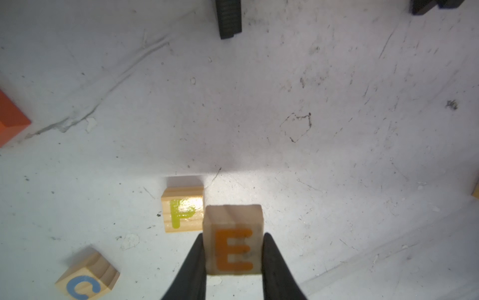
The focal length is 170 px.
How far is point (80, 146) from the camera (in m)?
0.120
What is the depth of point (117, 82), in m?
0.112
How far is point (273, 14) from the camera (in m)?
0.112
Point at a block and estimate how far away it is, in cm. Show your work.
Pixel: (233, 224)
Edges: (203, 239), (262, 239)
Span in pixels = 262 - 203 = 59 px
Physical span ≈ 2.9 cm
Distance = focal length * physical span / span in pixels = 170 * 2.9 / 59 = 8.4 cm
